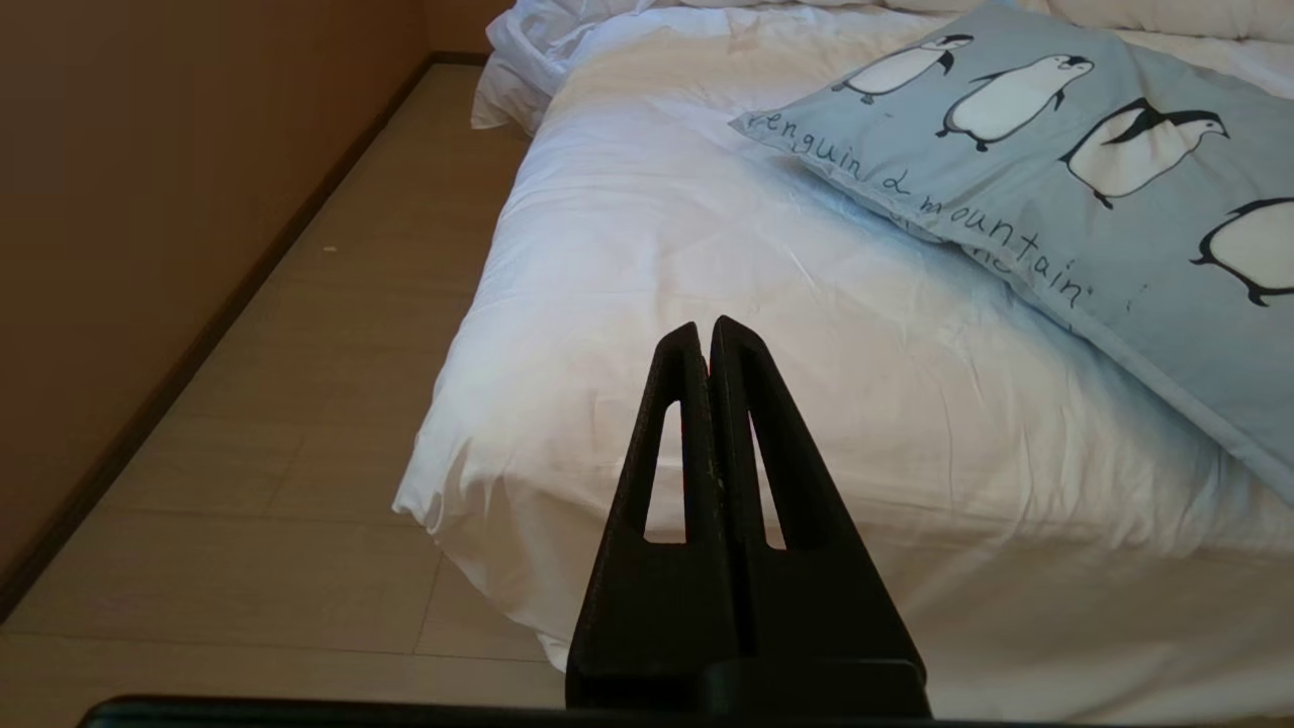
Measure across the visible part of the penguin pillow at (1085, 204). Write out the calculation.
Real span ≈ 22.8 cm
Opposite edges: (1024, 296), (1182, 62)
Span in the image = √((1182 − 1024)² + (296 − 62)²) = 282 px
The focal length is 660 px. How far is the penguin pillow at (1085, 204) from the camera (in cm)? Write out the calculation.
Depth = focal length × real span / span in the image = 660 × 22.8 / 282 = 53.4 cm
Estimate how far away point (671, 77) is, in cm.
90.2
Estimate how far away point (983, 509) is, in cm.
44.9
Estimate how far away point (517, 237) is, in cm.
63.4
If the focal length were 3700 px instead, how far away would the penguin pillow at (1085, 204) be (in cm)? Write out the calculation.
Depth = focal length × real span / span in the image = 3700 × 22.8 / 282 = 299.1 cm
